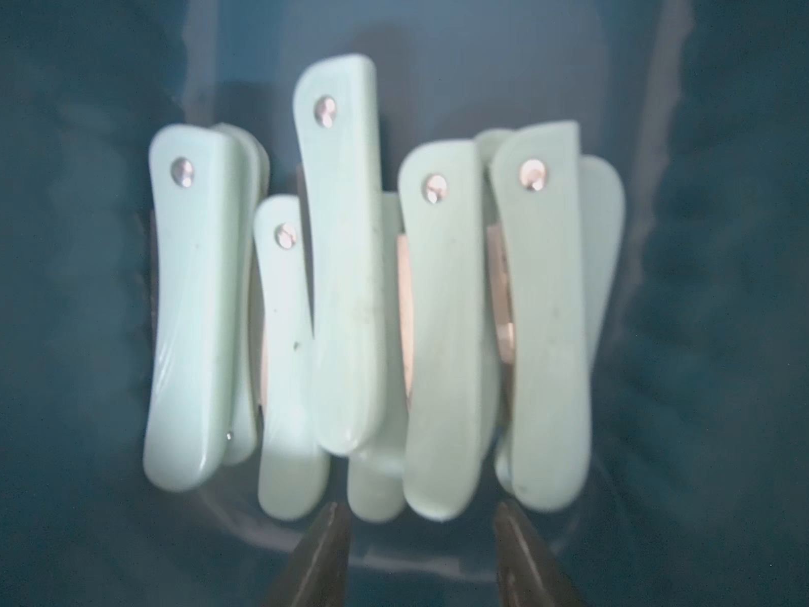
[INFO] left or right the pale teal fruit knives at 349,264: left
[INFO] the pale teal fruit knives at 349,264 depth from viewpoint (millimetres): 89
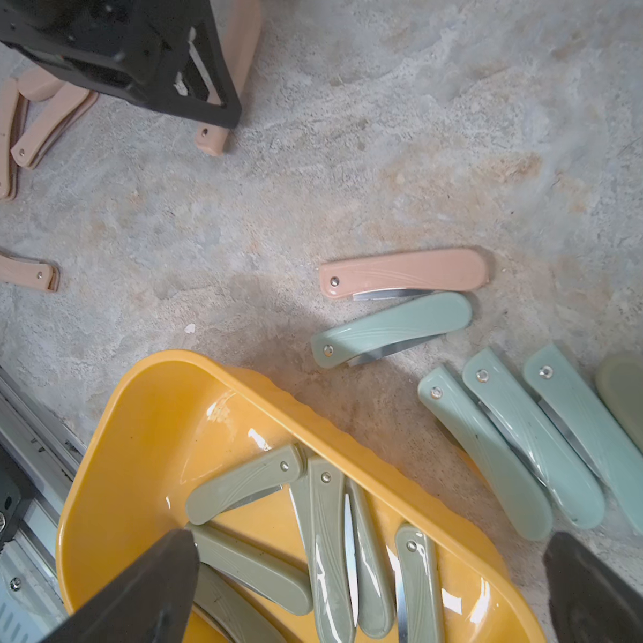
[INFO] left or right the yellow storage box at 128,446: left
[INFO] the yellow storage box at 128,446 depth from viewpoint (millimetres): 218
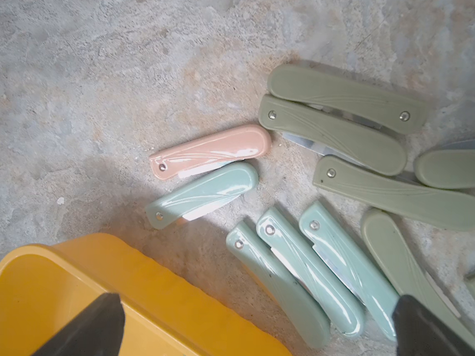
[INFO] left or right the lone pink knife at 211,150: left
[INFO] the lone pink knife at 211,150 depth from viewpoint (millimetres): 211
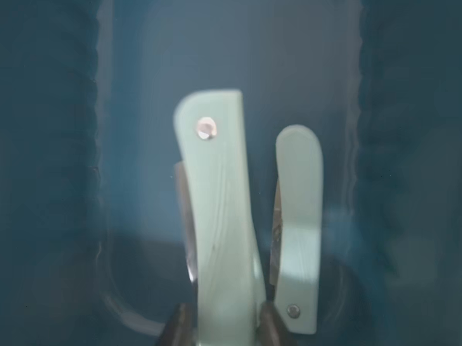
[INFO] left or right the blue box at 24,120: left
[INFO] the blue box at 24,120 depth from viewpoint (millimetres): 111
